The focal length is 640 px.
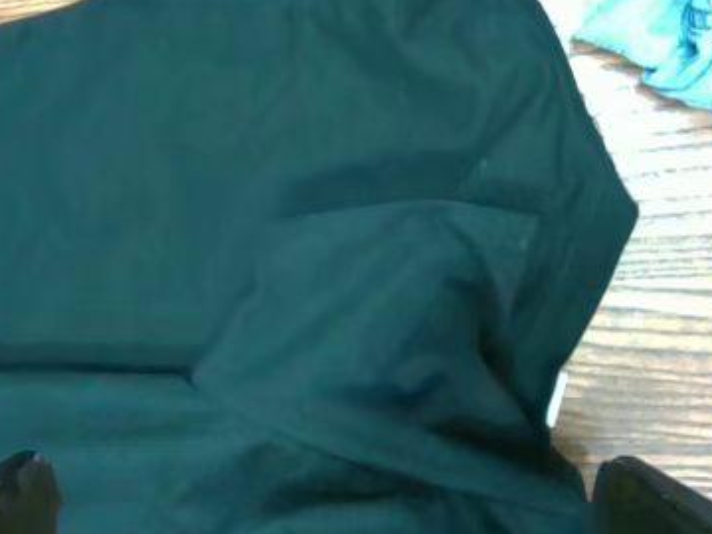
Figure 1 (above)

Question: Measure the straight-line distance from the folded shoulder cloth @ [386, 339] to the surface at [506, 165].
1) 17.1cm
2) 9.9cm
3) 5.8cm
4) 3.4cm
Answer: 2) 9.9cm

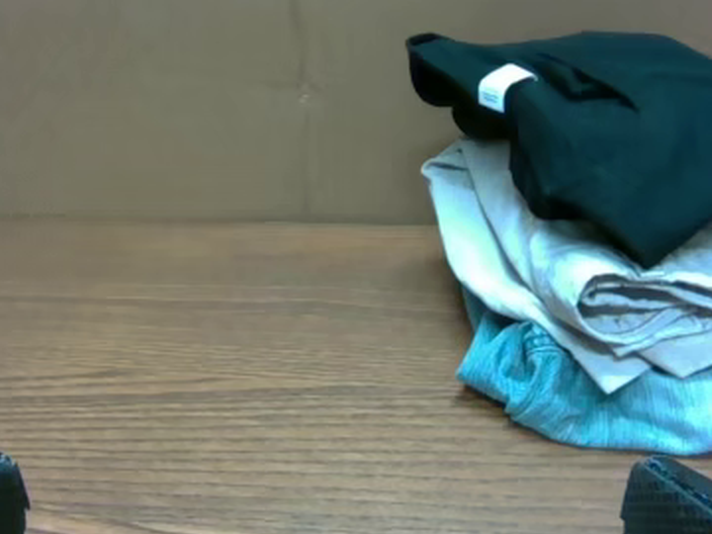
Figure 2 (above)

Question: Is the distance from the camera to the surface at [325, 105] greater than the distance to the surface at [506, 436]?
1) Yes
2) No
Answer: 1) Yes

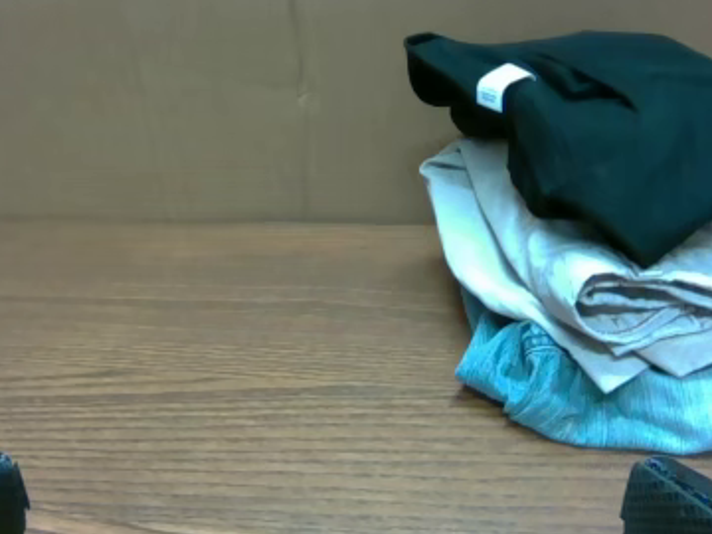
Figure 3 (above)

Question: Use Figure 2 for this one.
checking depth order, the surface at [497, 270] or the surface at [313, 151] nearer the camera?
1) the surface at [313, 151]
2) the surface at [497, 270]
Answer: 2) the surface at [497, 270]

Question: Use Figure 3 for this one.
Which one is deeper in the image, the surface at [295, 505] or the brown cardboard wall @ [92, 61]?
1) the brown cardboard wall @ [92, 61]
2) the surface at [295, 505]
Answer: 1) the brown cardboard wall @ [92, 61]

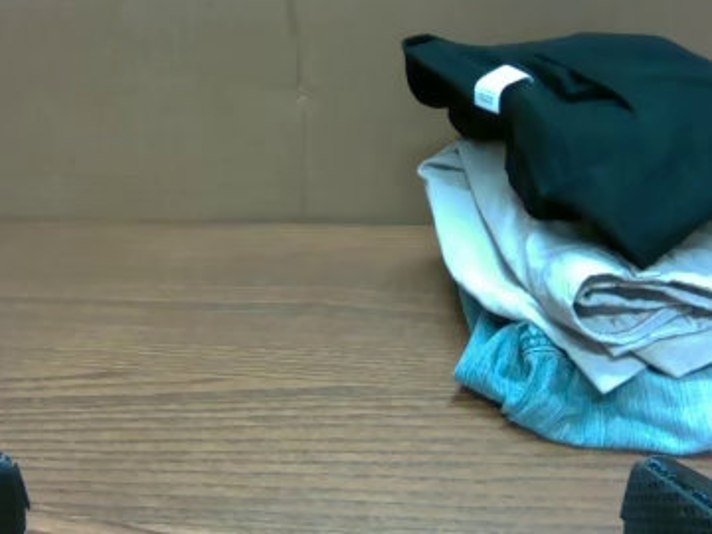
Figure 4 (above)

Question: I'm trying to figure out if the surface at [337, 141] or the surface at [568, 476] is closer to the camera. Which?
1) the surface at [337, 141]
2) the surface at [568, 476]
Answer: 2) the surface at [568, 476]

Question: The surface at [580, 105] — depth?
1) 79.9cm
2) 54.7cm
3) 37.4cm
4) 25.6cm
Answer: 3) 37.4cm

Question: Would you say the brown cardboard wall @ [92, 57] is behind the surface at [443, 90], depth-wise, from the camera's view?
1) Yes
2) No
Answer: 1) Yes

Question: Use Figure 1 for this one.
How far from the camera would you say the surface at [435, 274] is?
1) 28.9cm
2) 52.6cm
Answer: 1) 28.9cm

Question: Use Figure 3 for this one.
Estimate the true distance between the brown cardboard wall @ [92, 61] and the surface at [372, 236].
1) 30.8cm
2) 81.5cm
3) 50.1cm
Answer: 1) 30.8cm

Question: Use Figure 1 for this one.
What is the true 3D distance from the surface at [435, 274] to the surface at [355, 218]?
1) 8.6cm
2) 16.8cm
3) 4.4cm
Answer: 3) 4.4cm

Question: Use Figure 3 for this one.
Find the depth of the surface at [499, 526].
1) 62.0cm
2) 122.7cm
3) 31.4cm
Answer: 3) 31.4cm

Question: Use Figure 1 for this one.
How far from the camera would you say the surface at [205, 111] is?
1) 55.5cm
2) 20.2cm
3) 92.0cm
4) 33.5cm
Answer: 4) 33.5cm

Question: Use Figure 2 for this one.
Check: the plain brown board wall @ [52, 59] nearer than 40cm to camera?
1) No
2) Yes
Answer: 1) No

